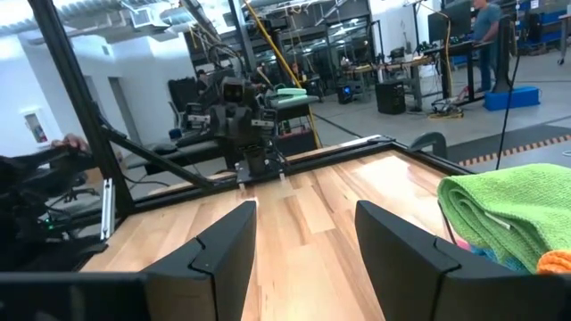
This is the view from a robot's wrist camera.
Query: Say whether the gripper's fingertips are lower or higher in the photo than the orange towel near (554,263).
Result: Higher.
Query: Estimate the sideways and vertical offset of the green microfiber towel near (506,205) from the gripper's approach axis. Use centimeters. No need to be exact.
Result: Right 16 centimeters, then down 5 centimeters.
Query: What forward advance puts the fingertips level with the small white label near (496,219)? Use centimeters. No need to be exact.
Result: About 9 centimeters.
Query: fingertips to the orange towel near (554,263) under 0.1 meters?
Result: No.
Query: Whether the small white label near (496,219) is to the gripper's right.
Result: Yes.
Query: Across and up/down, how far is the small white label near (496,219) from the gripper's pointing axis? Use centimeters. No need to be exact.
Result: Right 14 centimeters, then down 6 centimeters.
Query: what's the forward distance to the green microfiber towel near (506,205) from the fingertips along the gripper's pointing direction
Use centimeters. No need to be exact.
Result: About 10 centimeters.
